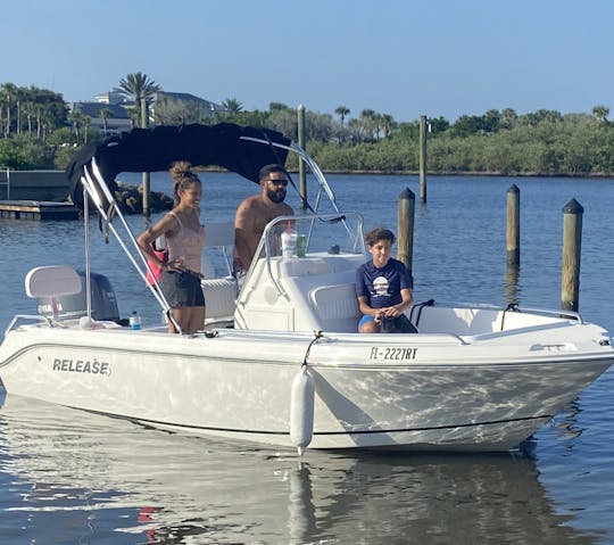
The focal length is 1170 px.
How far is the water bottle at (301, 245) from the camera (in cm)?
999.2
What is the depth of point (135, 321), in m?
10.062
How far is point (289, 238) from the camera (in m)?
9.883
